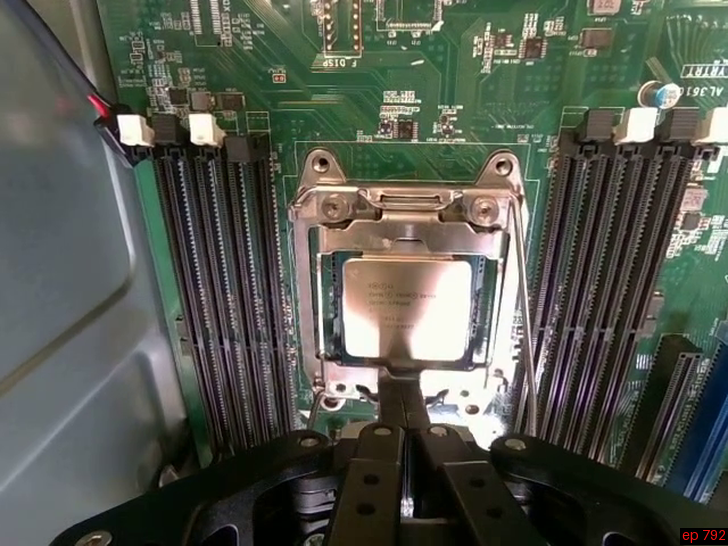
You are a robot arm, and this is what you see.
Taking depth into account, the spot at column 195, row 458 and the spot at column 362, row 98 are 17.0cm apart.
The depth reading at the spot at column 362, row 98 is 13.1cm.
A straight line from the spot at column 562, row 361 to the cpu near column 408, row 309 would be 6.1cm long.
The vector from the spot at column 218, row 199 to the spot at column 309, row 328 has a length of 5.5cm.
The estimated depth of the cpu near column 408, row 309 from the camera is 15.1cm.
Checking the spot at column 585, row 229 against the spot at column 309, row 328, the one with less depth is the spot at column 585, row 229.
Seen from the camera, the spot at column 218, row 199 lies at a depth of 14.4cm.
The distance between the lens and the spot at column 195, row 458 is 20.1cm.
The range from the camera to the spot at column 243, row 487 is 8.7cm.
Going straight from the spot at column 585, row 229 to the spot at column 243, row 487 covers 12.0cm.
